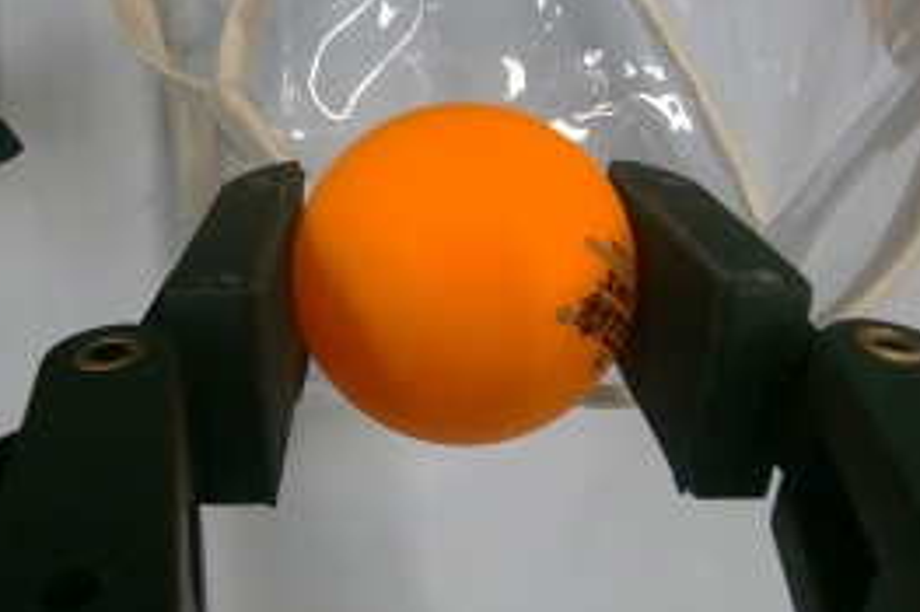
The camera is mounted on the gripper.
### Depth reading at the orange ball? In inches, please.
3.4 inches

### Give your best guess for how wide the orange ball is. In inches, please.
1.7 inches

